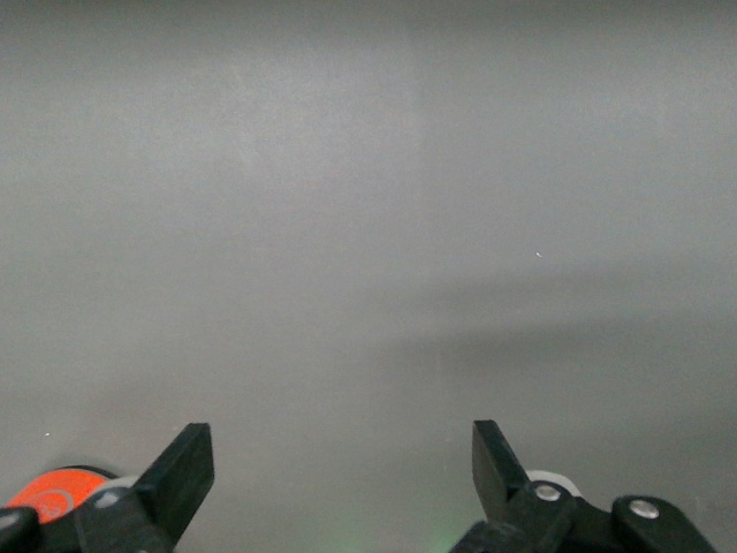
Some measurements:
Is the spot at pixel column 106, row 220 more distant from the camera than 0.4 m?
Yes.
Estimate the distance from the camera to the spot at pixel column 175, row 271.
0.577 m.
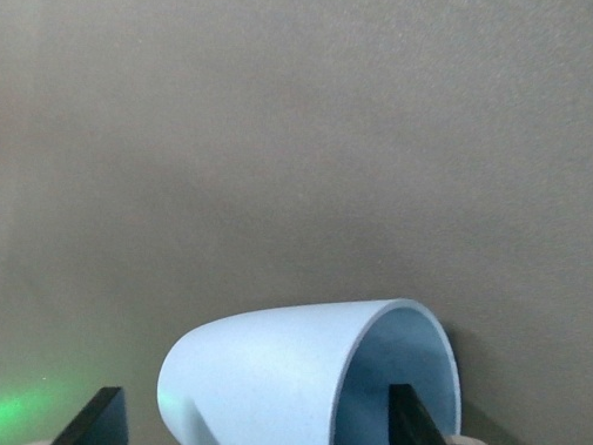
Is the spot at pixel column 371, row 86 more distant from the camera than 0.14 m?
Yes.
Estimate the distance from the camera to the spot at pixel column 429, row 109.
0.173 m.
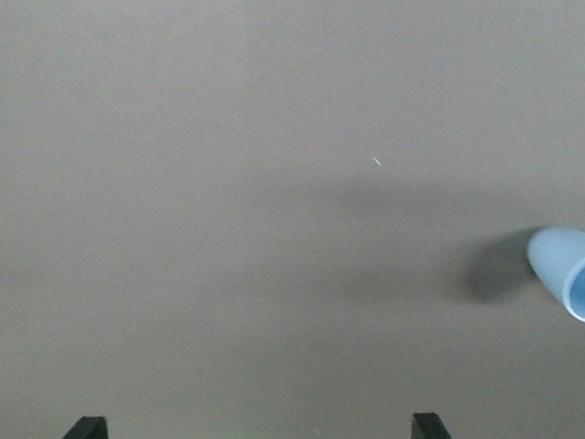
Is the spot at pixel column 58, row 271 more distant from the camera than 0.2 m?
Yes.
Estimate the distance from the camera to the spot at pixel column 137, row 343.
0.588 m.
